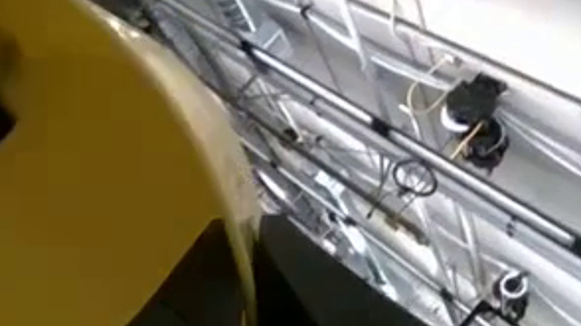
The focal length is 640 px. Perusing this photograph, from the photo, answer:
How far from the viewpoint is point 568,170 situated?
4.211m

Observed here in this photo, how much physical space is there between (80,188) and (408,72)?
456.7 centimetres

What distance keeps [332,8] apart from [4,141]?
4.624 metres

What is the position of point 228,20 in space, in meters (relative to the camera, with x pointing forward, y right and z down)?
(5.178, -0.515, -1.160)

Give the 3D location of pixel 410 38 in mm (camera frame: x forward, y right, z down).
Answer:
(4276, 746, -804)

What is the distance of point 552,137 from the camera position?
408.7 cm

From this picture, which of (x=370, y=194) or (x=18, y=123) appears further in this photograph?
(x=370, y=194)

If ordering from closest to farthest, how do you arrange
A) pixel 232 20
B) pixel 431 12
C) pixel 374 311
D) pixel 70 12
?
pixel 374 311, pixel 70 12, pixel 431 12, pixel 232 20

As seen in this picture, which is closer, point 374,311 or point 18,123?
point 374,311

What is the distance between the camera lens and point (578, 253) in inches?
128.80

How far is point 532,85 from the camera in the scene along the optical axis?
386.4cm

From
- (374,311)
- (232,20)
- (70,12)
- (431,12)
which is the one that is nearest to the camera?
(374,311)

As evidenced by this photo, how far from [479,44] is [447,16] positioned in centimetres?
24.1

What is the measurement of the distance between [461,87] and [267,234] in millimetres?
4258

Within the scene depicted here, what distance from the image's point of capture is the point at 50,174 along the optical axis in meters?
0.135

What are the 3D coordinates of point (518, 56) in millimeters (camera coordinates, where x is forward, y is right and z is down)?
(3778, 1235, -595)

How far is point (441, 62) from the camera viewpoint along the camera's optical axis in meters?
4.266

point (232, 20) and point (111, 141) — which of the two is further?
point (232, 20)

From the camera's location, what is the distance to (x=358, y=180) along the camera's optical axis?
17.174ft

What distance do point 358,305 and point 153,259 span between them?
2.66 inches

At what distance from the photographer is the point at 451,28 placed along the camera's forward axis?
397.9 cm

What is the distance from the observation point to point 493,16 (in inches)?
144.42

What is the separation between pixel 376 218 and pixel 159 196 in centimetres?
508.4
